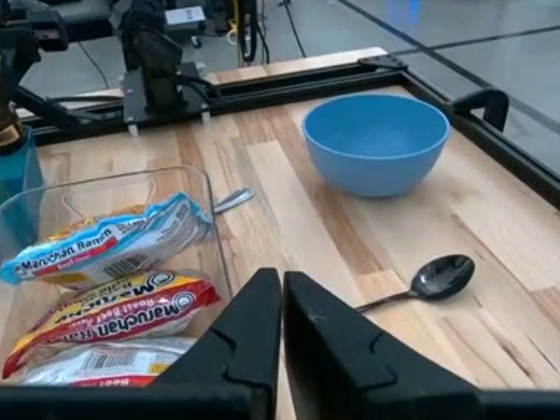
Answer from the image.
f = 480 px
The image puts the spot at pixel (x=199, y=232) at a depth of 13in.
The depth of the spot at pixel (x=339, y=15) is 163in.
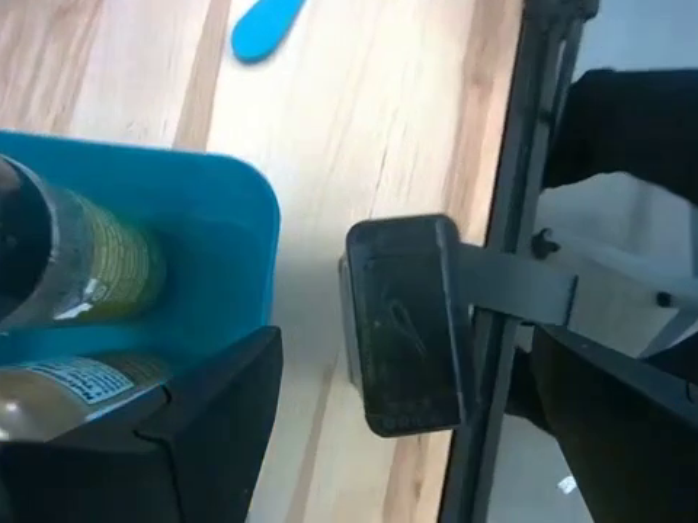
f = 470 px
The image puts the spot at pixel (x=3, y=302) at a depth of 4in.
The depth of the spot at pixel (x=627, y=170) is 23in.
